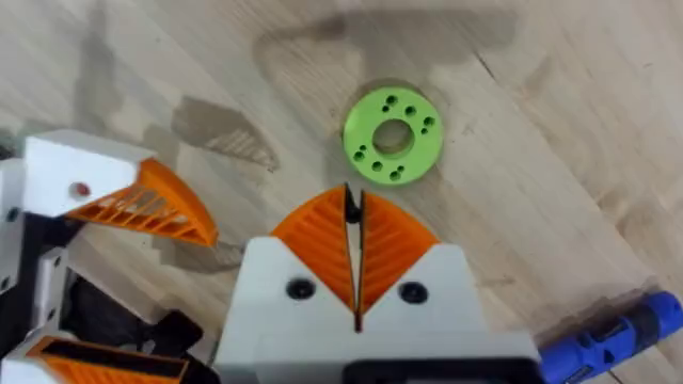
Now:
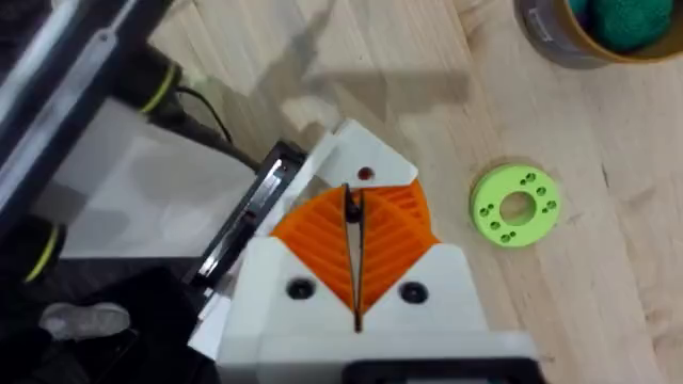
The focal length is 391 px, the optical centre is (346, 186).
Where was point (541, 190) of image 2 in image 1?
[411, 110]
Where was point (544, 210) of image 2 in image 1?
[424, 131]
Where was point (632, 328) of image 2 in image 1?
[586, 220]
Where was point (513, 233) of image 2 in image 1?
[401, 167]
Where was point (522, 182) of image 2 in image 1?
[385, 110]
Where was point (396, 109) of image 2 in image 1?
[223, 80]
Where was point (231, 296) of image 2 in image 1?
[10, 363]
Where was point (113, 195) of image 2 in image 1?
out of view
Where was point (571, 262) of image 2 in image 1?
[487, 174]
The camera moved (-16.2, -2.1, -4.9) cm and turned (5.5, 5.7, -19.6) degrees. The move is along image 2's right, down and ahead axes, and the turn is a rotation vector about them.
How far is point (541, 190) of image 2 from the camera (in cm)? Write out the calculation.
Match in image 1: (411, 110)
Lens distortion: small
Without the rotation = (411, 110) rotated by (-5.5, -5.7, 19.6) degrees = (387, 167)
Parallax in x = 387 − 541 = -154 px
Pixels from centre = 387 − 346 = 41 px
Depth = (focal length × move right − pixels from centre × move ahead) ÷ parallax = (391 × (-16.2) − 41 × (-4.9)) ÷ (-154) = (-6334.2 − (-200.9)) ÷ (-154) = -6133.3 ÷ (-154) = 39.8 cm
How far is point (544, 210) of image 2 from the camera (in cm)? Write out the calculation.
Match in image 1: (424, 131)
Lens distortion: small
Without the rotation = (424, 131) rotated by (-5.5, -5.7, 19.6) degrees = (392, 191)
Parallax in x = 392 − 544 = -152 px
Pixels from centre = 392 − 346 = 46 px
Depth = (focal length × move right − pixels from centre × move ahead) ÷ parallax = (391 × (-16.2) − 46 × (-4.9)) ÷ (-152) = (-6334.2 − (-225.4)) ÷ (-152) = -6108.8 ÷ (-152) = 40.2 cm
